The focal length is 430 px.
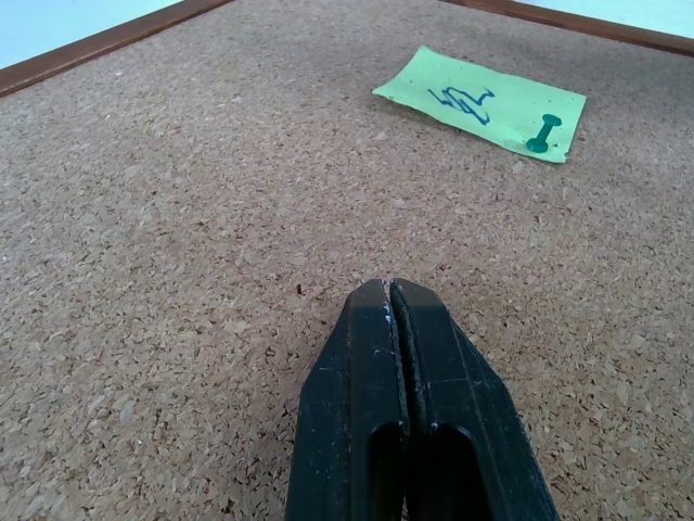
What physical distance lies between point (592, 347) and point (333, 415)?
0.243ft

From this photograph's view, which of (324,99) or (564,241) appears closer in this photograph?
(564,241)

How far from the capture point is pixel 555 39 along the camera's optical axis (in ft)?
0.736

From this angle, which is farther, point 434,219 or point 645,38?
point 645,38

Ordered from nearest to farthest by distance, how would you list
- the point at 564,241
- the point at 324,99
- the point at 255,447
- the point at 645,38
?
the point at 255,447 → the point at 564,241 → the point at 324,99 → the point at 645,38

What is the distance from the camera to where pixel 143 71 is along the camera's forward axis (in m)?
0.187

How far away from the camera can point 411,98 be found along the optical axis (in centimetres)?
17.5

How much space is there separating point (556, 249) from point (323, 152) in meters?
0.082

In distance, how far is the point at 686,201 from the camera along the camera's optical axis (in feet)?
0.457

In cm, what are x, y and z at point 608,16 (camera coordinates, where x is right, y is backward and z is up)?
(15.9, -25.5, 15.0)

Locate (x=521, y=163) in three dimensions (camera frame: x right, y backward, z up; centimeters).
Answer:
(6.1, -15.0, 3.5)

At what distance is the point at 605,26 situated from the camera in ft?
0.766

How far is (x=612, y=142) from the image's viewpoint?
161 mm

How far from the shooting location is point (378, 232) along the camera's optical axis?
125 mm

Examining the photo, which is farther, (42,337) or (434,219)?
(434,219)

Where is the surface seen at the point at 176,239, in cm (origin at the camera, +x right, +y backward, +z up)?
(-4.9, -12.1, 0.7)

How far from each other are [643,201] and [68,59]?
240 millimetres

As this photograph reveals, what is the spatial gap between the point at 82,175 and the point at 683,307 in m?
0.183

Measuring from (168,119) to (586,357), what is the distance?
0.159 meters

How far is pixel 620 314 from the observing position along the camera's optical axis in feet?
0.358

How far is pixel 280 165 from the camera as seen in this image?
0.145 metres

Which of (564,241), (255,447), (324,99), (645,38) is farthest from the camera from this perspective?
(645,38)

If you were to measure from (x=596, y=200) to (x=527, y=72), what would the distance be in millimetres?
91
